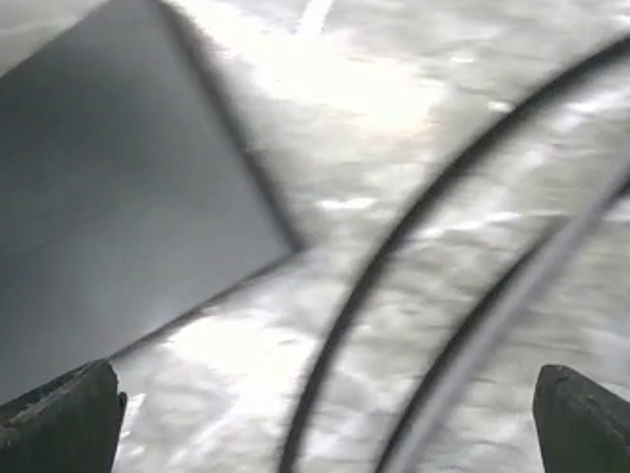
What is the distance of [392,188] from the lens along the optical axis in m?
0.25

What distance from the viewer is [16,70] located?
0.828 ft

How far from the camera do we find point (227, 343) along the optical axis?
26.6cm

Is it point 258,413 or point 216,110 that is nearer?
point 216,110

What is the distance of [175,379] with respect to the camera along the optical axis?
0.27m

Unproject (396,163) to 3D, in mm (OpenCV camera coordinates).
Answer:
(27, -24, 251)

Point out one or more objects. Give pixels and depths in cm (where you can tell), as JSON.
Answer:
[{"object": "black cables", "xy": [307, 388]}, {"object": "box", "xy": [44, 246], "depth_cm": 25.2}]

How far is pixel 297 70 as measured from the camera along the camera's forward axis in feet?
0.84

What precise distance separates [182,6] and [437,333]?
143 mm

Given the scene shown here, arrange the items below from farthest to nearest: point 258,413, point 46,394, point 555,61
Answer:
point 258,413, point 555,61, point 46,394

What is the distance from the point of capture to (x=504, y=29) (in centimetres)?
24.2

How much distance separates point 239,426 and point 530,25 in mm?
169

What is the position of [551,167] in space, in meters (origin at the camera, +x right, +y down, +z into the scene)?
(0.077, -0.022, 0.240)

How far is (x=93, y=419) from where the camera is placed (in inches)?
5.27

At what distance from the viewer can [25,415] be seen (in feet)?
0.37

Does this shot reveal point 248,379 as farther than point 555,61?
Yes

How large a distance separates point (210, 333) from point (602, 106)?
0.15m

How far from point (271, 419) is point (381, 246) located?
73 millimetres
